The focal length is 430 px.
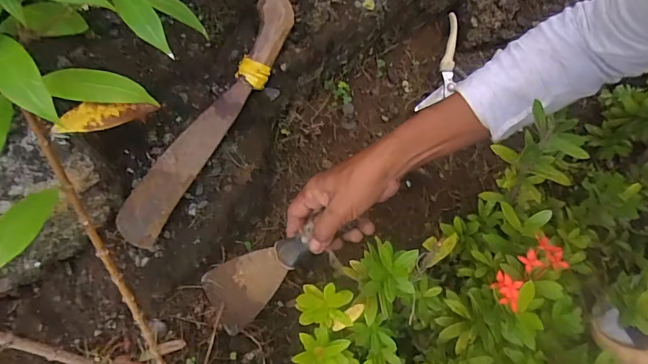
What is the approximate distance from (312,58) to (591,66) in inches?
11.90

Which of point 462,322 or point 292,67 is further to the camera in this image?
point 292,67

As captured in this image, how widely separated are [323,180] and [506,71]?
196 millimetres

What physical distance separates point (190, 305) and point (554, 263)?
40.0 cm

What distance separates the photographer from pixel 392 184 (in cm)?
41.7

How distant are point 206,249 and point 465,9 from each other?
510mm

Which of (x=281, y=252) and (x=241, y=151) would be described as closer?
(x=281, y=252)

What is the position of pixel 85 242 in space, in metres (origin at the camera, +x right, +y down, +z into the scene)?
(-0.262, 0.066, 0.495)

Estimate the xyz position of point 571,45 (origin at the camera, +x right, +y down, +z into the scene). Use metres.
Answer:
(0.210, -0.116, 0.351)

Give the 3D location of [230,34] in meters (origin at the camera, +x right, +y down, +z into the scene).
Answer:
(-0.115, -0.181, 0.532)

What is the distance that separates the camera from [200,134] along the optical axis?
1.636 feet

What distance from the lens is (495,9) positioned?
0.638 metres

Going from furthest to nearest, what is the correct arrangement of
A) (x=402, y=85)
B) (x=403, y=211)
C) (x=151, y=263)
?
(x=402, y=85) > (x=403, y=211) > (x=151, y=263)

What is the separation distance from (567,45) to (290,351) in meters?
0.413

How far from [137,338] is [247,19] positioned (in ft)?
1.284

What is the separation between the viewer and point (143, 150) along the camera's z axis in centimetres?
53.5

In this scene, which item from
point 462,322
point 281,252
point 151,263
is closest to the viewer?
point 462,322

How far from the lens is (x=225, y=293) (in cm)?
47.3

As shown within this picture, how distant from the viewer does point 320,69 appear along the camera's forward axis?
558mm

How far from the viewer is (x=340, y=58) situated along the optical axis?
0.570 meters

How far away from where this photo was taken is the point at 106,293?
510 mm

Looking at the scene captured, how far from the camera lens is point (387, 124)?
0.623 metres
